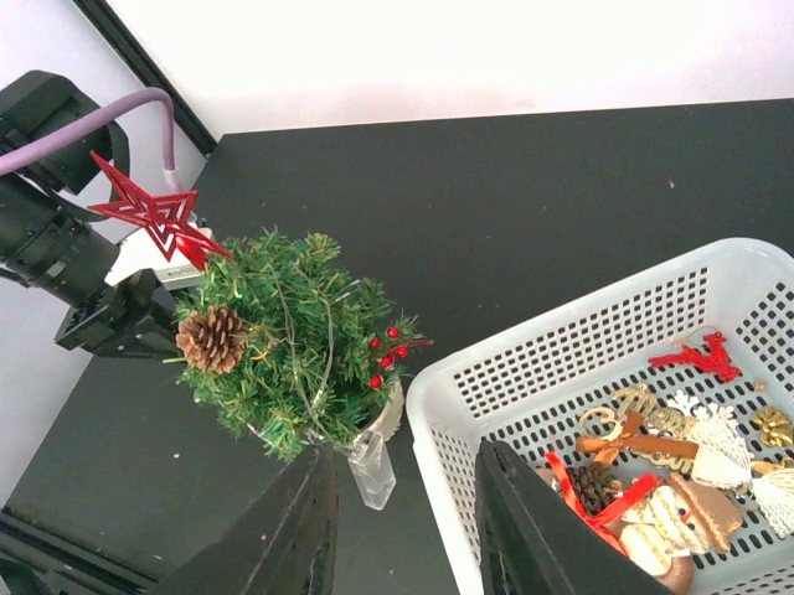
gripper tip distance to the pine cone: 240 millimeters
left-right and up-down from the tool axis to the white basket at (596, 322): 178 millimeters to the right, 141 millimeters down
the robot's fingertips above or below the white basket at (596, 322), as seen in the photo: Below
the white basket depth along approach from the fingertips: 320 millimeters
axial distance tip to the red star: 198 millimeters
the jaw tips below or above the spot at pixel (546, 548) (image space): Above
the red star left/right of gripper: Left
